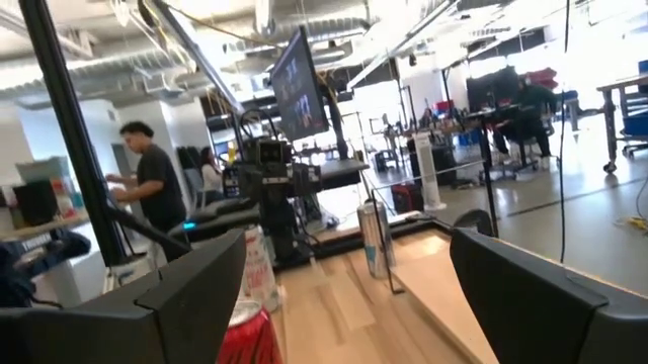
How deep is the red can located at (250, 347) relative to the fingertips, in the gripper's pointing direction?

It's 0.141 m.

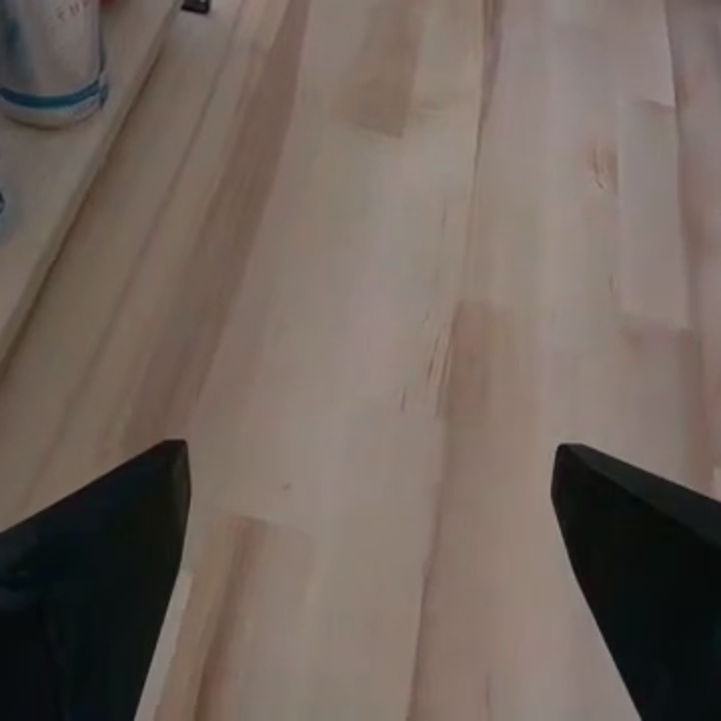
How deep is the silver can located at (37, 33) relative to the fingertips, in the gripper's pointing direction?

It's 0.180 m.

